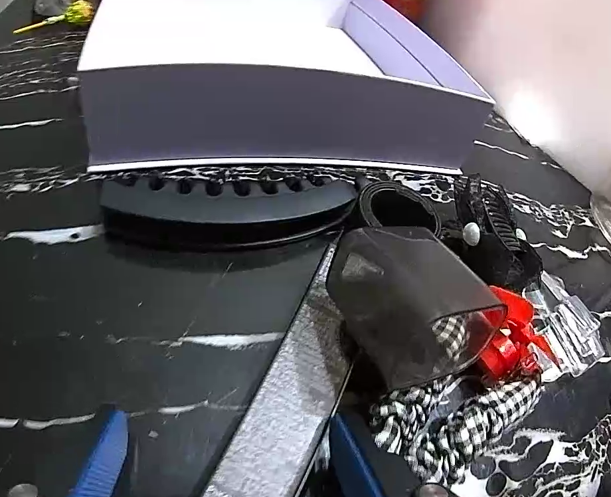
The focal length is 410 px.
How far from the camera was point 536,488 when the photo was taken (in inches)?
5.37

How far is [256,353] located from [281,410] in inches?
1.09

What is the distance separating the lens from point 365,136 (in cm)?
21.5

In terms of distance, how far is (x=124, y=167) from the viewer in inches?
7.31

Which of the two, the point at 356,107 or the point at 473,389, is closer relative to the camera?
the point at 473,389

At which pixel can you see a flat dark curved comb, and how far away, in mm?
[226, 210], 162 mm

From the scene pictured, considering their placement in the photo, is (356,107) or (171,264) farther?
(356,107)

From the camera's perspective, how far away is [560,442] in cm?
15.4

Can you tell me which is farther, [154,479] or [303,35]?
[303,35]

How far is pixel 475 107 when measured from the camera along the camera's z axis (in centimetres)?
21.3

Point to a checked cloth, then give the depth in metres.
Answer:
(459, 423), 0.117 metres

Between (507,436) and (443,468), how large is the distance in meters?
0.061

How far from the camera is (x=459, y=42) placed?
1.188 ft

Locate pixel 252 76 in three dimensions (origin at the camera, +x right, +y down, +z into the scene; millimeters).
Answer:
(-20, -77, 170)

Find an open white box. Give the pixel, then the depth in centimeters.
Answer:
[279, 78], 17.4 centimeters

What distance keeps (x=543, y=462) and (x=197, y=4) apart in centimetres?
41.1

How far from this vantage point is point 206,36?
300 mm

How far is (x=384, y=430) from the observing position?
116mm

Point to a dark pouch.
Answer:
[406, 310]

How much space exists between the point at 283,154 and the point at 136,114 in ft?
0.256

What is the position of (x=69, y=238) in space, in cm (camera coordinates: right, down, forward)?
(-10.1, -0.7, 15.5)
